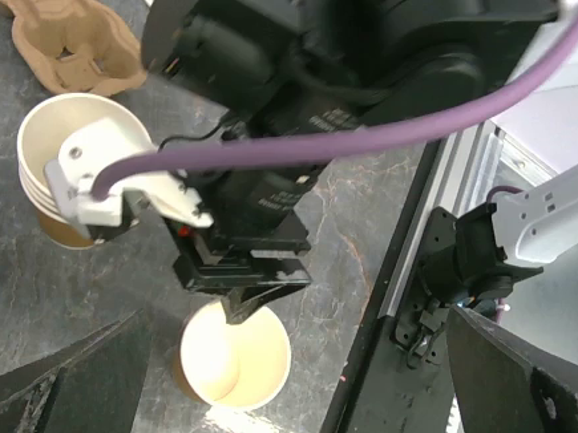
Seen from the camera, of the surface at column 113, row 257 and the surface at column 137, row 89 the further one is the surface at column 137, row 89.
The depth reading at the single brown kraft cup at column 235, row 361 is 47 cm.
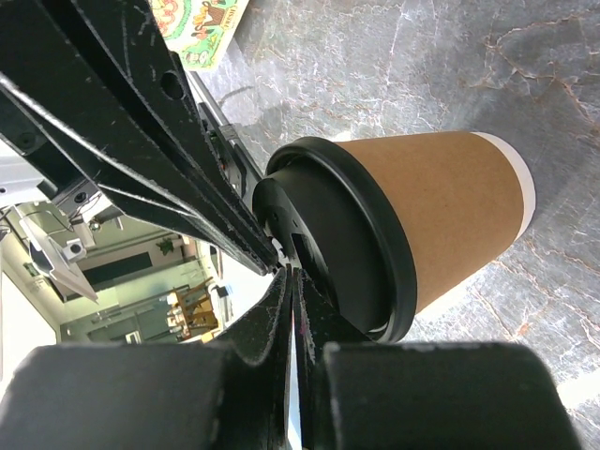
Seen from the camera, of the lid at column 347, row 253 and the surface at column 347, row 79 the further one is the surface at column 347, row 79.
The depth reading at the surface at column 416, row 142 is 15 cm.
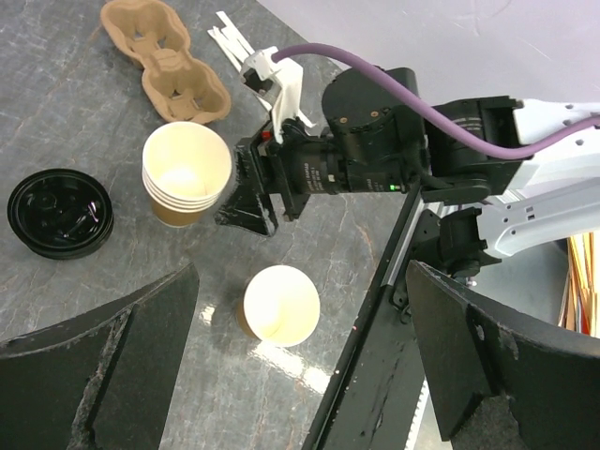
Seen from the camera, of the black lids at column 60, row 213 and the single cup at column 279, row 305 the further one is the single cup.
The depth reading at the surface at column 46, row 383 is 6 cm.
